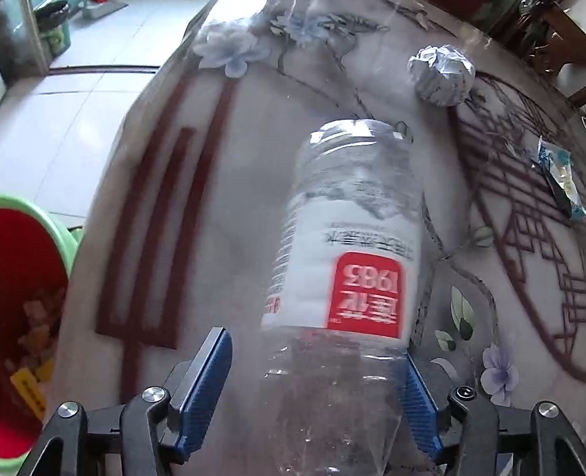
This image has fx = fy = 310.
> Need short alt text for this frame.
Silver can with red label on a floral-patterned tabletop
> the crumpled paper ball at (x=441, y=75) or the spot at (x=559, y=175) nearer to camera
the crumpled paper ball
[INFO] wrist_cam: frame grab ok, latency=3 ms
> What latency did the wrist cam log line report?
The log line reported a latency of 3 ms.
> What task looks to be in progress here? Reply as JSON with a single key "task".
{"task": "possibly picking up litter from a patterned tabletop"}
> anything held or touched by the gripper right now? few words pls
nothing clearly held
